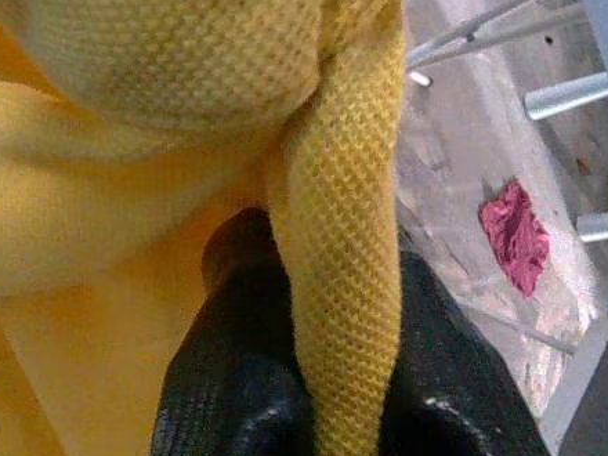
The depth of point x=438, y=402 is 56 mm.
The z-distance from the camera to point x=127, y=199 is 71 mm.
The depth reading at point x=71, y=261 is 79 mm.
